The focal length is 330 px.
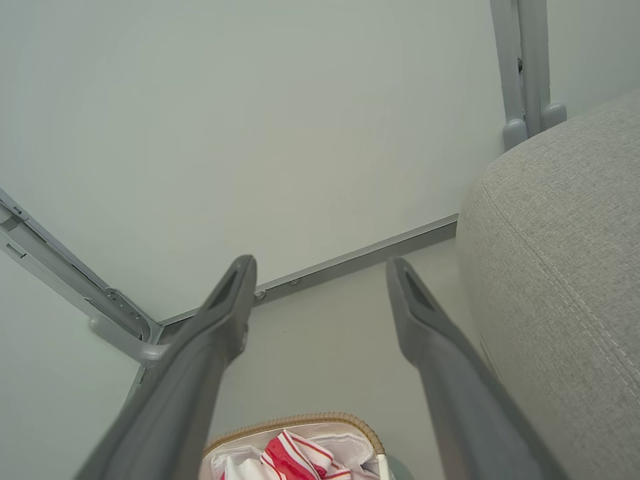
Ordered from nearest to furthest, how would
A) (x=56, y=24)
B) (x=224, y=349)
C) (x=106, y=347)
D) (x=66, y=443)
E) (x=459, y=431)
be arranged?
(x=459, y=431) → (x=224, y=349) → (x=56, y=24) → (x=66, y=443) → (x=106, y=347)

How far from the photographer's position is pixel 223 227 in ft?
2.294

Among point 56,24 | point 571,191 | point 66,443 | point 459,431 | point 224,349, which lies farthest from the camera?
point 66,443

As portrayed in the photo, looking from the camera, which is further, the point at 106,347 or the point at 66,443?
the point at 106,347

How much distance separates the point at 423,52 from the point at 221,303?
56.3 centimetres

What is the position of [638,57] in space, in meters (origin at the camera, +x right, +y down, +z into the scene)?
(0.522, -0.300, 0.521)

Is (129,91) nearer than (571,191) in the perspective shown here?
No

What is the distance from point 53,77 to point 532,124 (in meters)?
0.819

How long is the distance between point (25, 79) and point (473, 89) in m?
0.744

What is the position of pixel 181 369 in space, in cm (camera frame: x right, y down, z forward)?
(-3.0, 2.8, 6.9)

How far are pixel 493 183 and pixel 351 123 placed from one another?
30.2 centimetres

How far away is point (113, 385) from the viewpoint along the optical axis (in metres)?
0.678

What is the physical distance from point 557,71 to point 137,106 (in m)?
0.705

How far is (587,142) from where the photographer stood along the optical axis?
293 millimetres

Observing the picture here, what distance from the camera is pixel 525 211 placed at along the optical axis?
11.43 inches

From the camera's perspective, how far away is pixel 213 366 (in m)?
0.076

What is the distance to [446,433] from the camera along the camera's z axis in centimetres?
6.6

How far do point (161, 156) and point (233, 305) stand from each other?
0.607 m

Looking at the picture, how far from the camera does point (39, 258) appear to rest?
0.649 metres

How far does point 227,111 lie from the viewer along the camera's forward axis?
1.826ft

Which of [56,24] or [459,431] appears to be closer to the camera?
[459,431]

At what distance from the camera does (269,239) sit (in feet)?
2.363

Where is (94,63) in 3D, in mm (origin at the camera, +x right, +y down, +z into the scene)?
(-361, -283, 499)
